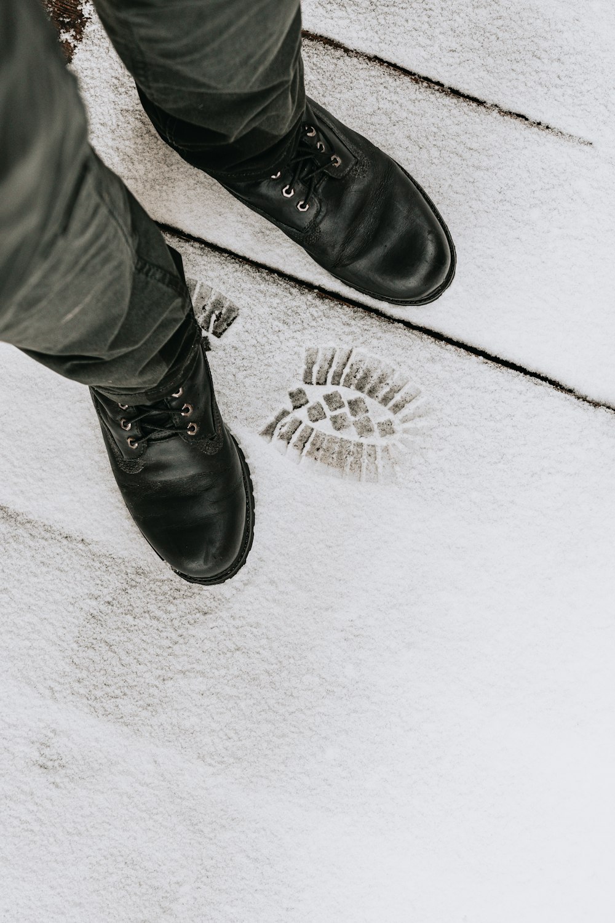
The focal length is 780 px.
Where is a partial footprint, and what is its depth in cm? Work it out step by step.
Pixel: (347, 415)
Edge pixels: (276, 415), (421, 415)
Size in pixels = 421 - 276 = 145 px
Actual size: about 13.8 cm
Distance = focal length * actual size / size in pixels = 780 * 13.8 / 145 = 74.2 cm
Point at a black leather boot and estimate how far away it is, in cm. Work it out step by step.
Pixel: (182, 477)
Edge pixels: (155, 403), (223, 581)
Size in pixels = sqrt((223 - 155)^2 + (581 - 403)^2) = 191 px
Actual size: about 16.6 cm
Distance = focal length * actual size / size in pixels = 780 * 16.6 / 191 = 67.8 cm
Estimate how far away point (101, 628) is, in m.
0.73
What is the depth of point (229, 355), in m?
0.74
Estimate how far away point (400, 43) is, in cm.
75.5
